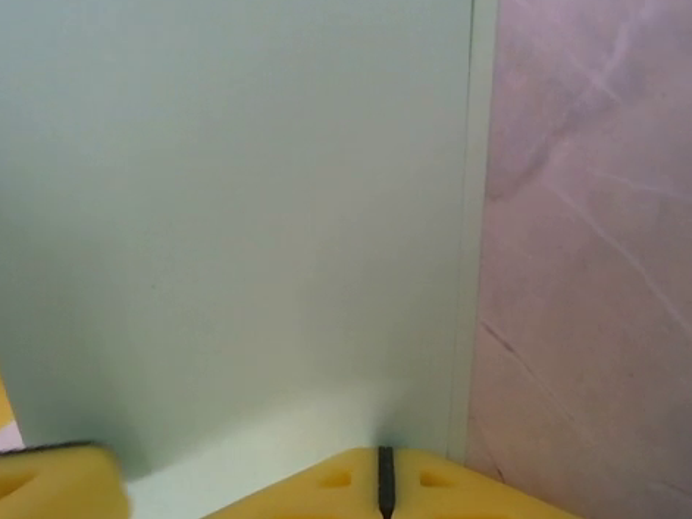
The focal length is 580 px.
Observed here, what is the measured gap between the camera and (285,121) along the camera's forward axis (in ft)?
0.23

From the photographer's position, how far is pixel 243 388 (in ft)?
0.29

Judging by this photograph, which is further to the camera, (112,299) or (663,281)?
(112,299)

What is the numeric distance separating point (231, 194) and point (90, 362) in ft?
0.13

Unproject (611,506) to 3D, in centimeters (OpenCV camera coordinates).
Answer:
(3.3, 3.1, 6.9)

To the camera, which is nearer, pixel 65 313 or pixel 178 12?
pixel 178 12

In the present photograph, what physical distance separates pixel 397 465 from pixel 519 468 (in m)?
0.02

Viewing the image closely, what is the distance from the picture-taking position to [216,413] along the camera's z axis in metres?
0.09

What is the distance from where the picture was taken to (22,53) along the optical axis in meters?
0.08

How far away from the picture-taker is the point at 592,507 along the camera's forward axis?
71 millimetres

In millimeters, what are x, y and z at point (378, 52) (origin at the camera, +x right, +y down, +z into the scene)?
(4, -23, 65)

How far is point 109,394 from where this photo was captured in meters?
0.10

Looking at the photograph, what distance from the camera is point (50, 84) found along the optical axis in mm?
77

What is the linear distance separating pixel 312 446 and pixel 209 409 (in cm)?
1.7

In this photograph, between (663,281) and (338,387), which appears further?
(338,387)

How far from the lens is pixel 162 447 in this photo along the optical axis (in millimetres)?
97

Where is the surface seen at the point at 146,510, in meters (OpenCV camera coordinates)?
(-0.036, 0.045, 0.105)

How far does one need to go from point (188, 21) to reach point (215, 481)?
0.235ft

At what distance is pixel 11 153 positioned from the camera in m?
0.08

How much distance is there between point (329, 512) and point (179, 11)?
0.06m

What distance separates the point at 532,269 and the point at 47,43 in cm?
6.6
